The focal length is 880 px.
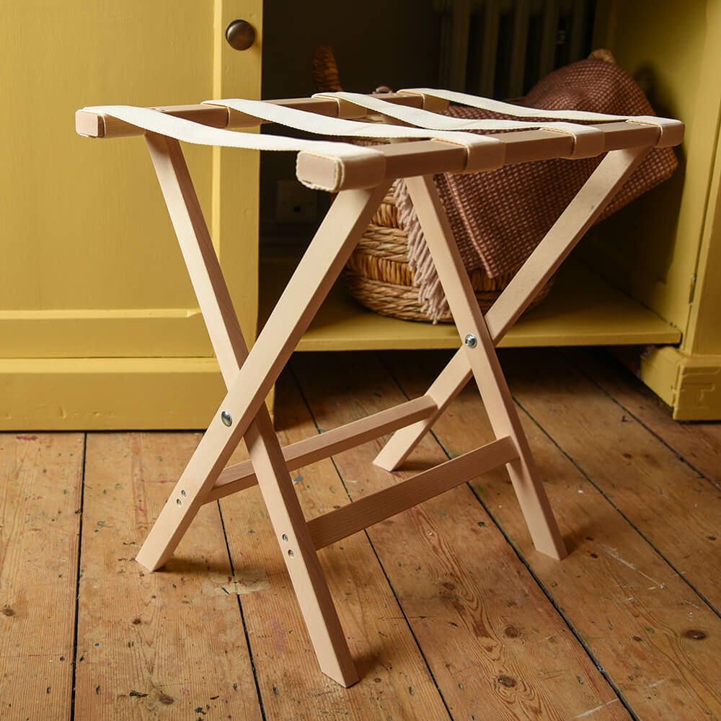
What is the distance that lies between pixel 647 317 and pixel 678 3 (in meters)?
0.59

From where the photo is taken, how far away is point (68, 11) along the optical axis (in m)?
1.37

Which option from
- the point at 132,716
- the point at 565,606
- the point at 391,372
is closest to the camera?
the point at 132,716

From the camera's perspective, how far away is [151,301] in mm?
1536

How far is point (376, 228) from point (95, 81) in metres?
0.54

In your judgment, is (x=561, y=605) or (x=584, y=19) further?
(x=584, y=19)

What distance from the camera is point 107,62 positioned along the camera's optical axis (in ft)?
4.57

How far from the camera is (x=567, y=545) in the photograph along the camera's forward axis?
1317 mm

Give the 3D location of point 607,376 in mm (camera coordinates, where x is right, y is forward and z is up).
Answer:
(536, 1918, -35)

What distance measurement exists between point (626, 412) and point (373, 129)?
41.2 inches

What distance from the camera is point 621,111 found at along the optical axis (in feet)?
5.28

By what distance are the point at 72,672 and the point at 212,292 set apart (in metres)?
0.47

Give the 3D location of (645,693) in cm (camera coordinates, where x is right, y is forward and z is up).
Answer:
(33, 103, -39)

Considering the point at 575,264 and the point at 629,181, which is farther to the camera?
the point at 575,264

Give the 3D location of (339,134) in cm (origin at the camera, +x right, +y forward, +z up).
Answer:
(-2, 91, 23)

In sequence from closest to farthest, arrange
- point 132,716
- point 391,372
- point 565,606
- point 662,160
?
point 132,716 < point 565,606 < point 662,160 < point 391,372

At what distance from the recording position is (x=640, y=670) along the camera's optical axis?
106 centimetres

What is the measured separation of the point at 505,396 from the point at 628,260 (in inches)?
30.8

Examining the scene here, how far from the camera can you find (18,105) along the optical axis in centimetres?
140

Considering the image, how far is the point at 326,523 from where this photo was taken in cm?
107

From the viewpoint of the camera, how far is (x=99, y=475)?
1451mm

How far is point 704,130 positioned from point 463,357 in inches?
26.2

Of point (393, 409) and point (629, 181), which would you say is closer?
point (393, 409)
